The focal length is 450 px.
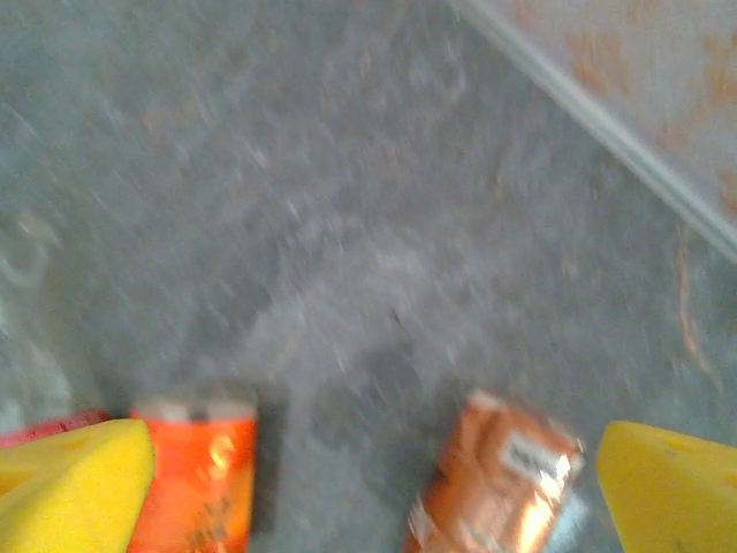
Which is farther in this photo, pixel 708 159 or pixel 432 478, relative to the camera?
pixel 708 159

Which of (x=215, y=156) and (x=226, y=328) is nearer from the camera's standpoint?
(x=226, y=328)

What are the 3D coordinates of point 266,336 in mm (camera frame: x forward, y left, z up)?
(264, 63, -38)

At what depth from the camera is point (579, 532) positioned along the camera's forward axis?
0.777 feet

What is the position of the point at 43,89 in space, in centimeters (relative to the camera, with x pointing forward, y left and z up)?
(30.4, 22.5, 12.5)

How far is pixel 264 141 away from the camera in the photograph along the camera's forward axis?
0.948 ft

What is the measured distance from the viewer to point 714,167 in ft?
0.894

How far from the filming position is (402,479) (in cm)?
24.6

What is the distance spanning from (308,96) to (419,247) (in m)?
0.125

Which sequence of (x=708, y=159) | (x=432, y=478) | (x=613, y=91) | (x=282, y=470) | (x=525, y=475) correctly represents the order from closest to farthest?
(x=525, y=475) → (x=432, y=478) → (x=282, y=470) → (x=708, y=159) → (x=613, y=91)

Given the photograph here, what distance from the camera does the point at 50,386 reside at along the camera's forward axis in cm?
26.4

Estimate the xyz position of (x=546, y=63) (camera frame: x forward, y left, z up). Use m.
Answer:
(0.296, -0.115, 0.138)

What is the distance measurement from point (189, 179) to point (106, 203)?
0.055m

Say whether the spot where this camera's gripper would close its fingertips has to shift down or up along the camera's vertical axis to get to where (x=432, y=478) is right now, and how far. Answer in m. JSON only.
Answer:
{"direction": "down", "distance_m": 0.063}

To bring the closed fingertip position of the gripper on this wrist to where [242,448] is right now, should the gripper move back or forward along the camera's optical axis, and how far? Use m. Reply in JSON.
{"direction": "forward", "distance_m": 0.121}

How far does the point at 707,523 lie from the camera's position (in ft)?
0.213

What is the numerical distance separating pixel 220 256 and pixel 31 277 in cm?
12.0

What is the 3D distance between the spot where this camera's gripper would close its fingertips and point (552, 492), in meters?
0.131

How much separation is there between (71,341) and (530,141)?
307mm

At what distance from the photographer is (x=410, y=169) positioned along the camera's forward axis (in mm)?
281

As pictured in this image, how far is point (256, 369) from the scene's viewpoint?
261 mm

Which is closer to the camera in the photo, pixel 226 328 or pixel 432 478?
pixel 432 478

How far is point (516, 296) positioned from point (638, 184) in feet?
0.341

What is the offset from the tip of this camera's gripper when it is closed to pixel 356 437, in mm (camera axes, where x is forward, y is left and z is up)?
(158, 10, -57)

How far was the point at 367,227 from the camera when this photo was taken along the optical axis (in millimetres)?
275

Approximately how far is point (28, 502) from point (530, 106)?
0.302 m

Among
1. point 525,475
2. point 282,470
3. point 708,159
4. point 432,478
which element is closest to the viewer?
point 525,475
